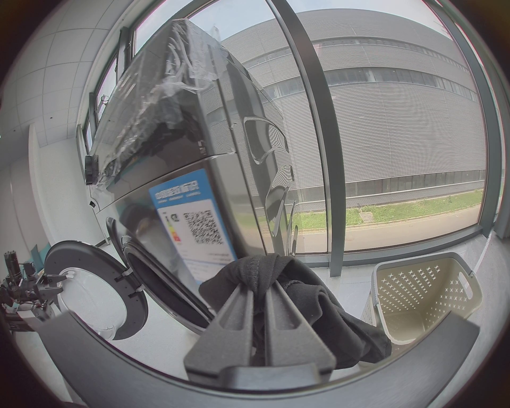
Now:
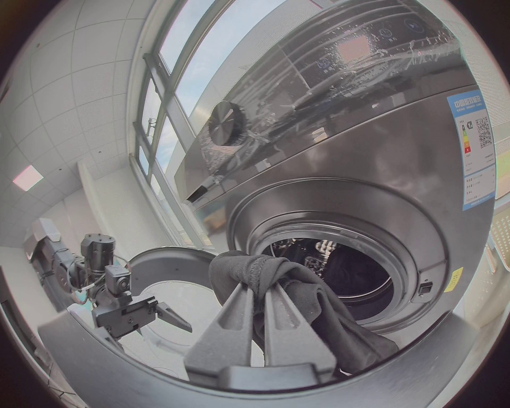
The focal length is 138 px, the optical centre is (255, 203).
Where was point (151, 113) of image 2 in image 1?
[107, 90]
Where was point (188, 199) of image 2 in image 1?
[91, 204]
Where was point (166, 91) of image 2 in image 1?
[125, 72]
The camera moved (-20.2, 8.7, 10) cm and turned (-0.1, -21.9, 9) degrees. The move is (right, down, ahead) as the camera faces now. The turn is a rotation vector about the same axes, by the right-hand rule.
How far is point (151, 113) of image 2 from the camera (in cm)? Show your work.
Same point in image 1: (107, 90)
Lens distortion: too large to triangulate
Depth ~ 156.6 cm
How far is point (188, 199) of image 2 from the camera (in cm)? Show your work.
Same point in image 1: (91, 204)
Lens distortion: too large to triangulate
Depth ~ 34.8 cm
